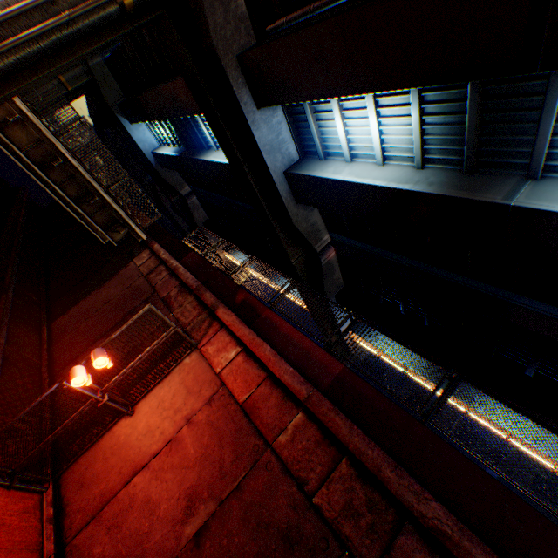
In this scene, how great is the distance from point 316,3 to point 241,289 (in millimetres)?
10049

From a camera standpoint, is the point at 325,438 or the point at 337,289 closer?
the point at 325,438

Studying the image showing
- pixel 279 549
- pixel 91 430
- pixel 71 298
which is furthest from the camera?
pixel 71 298

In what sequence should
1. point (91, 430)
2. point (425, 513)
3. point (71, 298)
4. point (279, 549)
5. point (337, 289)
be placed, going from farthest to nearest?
point (337, 289) → point (71, 298) → point (91, 430) → point (279, 549) → point (425, 513)

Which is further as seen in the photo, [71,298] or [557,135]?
[71,298]

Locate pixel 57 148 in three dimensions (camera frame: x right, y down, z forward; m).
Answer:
(-9.28, -5.47, 11.71)

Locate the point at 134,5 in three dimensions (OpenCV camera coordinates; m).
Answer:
(-5.09, -9.64, 9.84)

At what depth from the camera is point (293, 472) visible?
522 centimetres

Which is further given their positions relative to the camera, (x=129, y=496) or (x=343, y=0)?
(x=343, y=0)

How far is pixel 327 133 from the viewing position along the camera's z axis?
1345 cm

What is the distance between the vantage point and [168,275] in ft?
38.6

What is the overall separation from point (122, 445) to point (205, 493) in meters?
2.93

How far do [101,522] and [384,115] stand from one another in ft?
48.3

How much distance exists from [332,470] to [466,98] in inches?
418

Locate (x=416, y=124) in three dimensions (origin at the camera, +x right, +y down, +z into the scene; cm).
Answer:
(474, -534, 963)

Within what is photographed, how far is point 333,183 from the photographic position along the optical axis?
13.1 m

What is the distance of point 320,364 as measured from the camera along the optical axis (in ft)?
21.9

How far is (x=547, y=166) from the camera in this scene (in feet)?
26.6

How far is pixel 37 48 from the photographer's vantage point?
888 centimetres

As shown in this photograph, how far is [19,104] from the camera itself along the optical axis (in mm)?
10430

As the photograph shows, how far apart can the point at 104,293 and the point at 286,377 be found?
10869 millimetres

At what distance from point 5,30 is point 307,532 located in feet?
49.1

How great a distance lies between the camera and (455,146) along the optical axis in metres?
9.53
